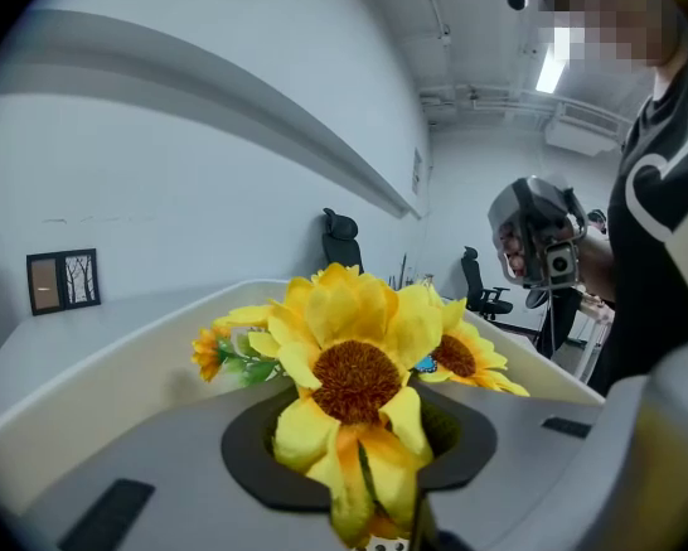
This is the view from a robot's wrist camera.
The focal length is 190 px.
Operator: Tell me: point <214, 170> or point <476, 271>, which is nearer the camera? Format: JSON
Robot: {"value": "point <214, 170>"}
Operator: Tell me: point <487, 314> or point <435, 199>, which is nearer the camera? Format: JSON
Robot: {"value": "point <487, 314>"}
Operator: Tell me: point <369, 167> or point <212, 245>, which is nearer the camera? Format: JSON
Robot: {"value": "point <212, 245>"}
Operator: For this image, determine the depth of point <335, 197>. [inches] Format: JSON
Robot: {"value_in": 45.4}
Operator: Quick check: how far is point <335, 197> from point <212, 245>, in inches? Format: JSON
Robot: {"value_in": 30.8}
